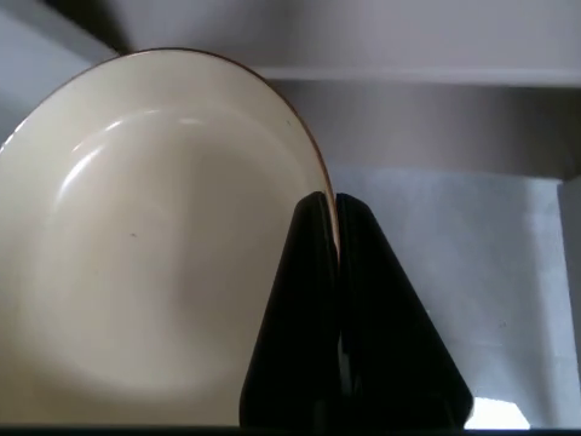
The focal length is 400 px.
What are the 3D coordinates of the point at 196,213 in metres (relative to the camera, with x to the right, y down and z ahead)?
(-0.038, -0.002, 0.164)

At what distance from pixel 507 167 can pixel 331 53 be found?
1.082 ft

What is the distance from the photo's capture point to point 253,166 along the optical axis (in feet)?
0.518

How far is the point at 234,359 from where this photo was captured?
14.9 centimetres

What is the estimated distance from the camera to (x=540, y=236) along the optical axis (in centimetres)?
58.4

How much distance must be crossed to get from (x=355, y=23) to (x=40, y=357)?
0.260m

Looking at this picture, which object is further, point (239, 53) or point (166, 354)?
point (239, 53)

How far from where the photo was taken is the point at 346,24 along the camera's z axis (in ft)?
0.895

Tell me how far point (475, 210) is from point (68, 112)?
584 millimetres

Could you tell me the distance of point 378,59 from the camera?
0.265 m

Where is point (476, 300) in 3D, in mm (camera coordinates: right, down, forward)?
(285, 127, 605)

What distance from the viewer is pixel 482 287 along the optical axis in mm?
603

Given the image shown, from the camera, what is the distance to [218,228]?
16.1 cm

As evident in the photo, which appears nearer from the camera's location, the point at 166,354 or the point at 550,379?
the point at 166,354

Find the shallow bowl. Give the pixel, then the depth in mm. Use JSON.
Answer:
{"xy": [134, 230], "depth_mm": 167}

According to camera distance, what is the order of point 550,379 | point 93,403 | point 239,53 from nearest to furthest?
1. point 93,403
2. point 239,53
3. point 550,379

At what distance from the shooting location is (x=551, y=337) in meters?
0.574
